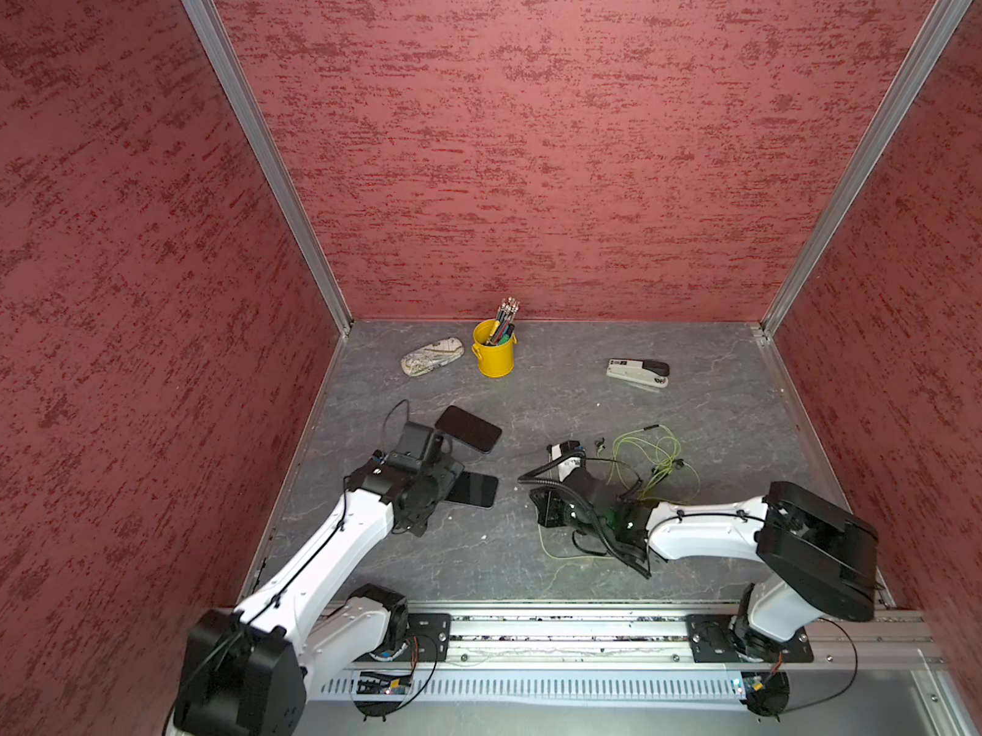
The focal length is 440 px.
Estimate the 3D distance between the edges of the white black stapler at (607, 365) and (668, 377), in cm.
14.9
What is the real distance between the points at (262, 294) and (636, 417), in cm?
85.5
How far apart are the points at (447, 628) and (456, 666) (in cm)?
5.8
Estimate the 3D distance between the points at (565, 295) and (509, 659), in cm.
82.7
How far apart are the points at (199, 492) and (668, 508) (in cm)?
75.6
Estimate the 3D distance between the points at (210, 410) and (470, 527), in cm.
50.9
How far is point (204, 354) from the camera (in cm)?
74.8
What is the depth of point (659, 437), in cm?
101.4
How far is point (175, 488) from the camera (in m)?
0.690
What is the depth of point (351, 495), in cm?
55.6
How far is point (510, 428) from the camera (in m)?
1.025
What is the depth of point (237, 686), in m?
0.419
